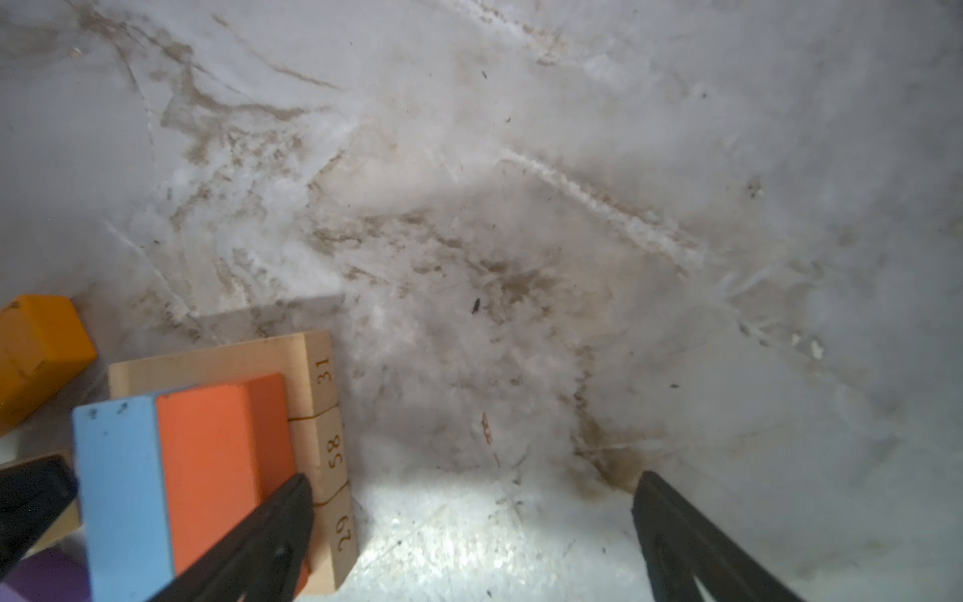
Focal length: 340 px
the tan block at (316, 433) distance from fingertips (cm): 5.0
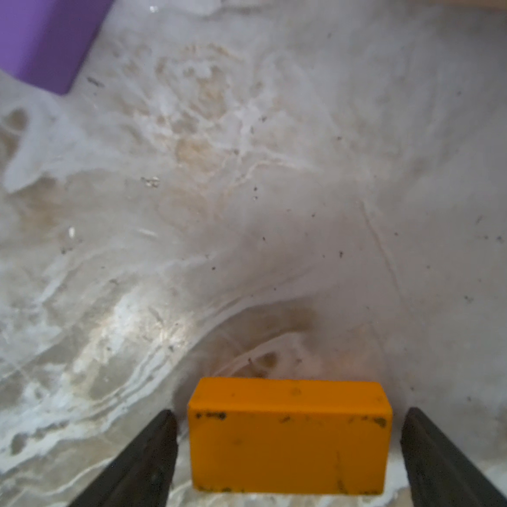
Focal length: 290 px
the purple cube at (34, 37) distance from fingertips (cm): 11.3
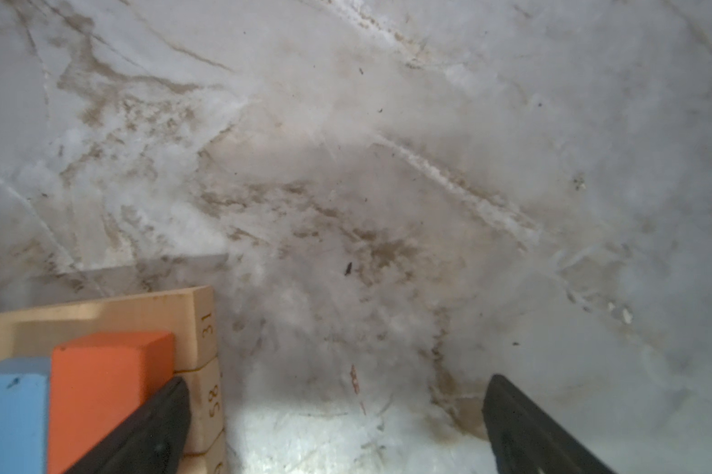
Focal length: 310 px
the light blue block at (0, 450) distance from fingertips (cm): 9.9
